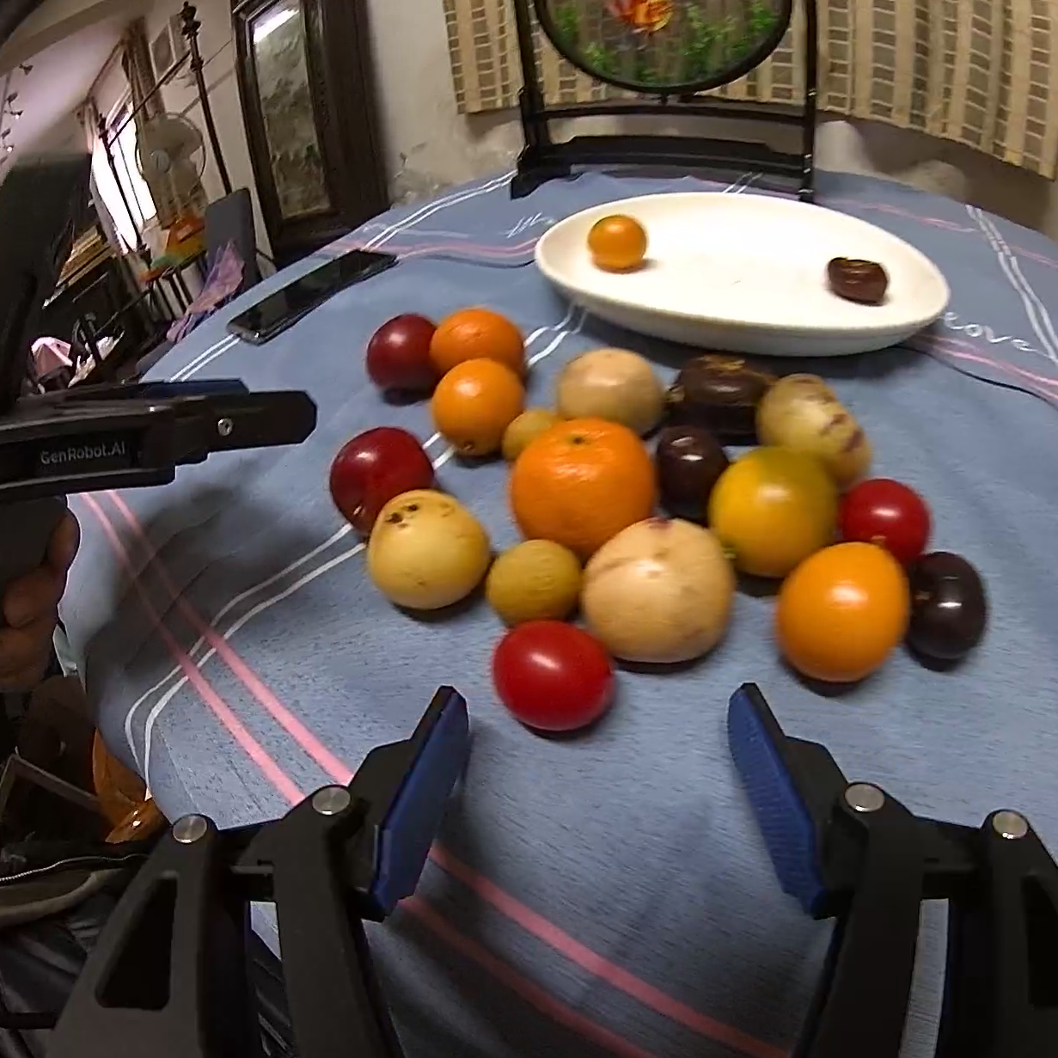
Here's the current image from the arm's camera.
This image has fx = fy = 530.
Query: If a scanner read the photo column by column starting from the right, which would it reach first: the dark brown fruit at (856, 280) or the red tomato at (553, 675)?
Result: the dark brown fruit
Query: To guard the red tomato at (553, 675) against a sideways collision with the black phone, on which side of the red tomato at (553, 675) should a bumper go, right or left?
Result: left
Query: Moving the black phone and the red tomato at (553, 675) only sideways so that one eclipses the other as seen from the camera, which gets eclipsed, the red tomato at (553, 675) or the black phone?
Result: the black phone
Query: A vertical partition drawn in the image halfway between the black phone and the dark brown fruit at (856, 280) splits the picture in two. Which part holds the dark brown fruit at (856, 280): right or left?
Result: right
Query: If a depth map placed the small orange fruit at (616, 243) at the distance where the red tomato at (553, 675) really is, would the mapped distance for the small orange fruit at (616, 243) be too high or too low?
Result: too low
